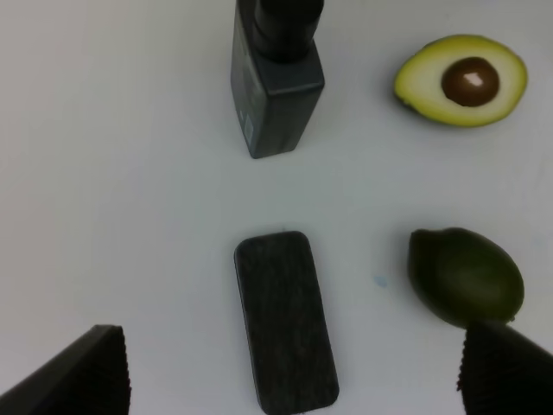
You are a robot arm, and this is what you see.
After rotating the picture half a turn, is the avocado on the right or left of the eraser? left
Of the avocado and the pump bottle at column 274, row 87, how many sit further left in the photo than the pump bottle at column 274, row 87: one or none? none
